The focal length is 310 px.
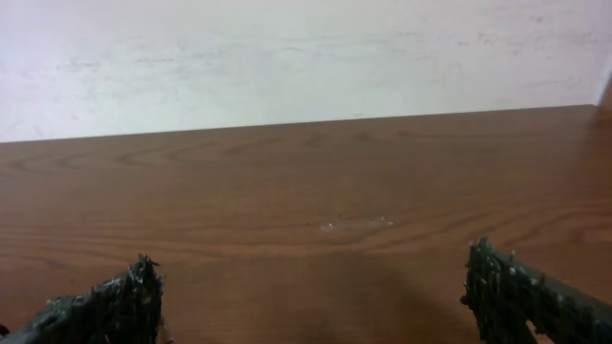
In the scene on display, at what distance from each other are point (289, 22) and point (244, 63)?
10.6cm

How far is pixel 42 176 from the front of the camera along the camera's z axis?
503 mm

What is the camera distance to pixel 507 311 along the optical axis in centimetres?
7.2

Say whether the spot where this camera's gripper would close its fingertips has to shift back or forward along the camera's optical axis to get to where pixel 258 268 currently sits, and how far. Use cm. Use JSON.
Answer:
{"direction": "forward", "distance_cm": 21.6}

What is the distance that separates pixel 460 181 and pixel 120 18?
1.941 ft

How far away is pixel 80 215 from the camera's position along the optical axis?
405mm

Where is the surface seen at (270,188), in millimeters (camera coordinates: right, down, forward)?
(-45, 26, 428)

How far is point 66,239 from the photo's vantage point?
0.367 meters

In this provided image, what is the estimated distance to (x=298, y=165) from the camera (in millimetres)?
473

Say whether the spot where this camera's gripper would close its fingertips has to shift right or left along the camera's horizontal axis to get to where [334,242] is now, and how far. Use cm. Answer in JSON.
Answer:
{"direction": "right", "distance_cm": 3.4}

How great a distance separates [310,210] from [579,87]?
584 mm

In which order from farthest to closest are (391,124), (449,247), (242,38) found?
1. (391,124)
2. (242,38)
3. (449,247)

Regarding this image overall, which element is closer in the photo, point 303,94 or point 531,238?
point 531,238

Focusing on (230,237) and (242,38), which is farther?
(242,38)

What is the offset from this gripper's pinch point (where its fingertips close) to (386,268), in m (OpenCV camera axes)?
(0.081, 0.060, 0.204)

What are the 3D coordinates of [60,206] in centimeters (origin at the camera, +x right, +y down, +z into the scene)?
(-33.6, 5.1, 42.5)

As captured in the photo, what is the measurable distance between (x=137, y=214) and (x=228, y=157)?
16.5cm

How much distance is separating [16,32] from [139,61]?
0.664ft

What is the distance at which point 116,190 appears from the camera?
1.480ft

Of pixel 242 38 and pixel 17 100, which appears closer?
pixel 242 38

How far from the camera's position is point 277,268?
308 mm

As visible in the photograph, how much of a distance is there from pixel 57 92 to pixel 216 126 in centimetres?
30.1

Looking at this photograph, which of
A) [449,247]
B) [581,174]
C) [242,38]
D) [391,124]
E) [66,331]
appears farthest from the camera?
[391,124]

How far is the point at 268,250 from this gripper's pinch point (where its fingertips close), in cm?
24.3

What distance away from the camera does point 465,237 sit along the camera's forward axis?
0.325 m

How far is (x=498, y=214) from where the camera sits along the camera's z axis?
0.351 meters

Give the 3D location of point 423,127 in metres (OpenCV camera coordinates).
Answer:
(0.216, -0.077, 0.557)
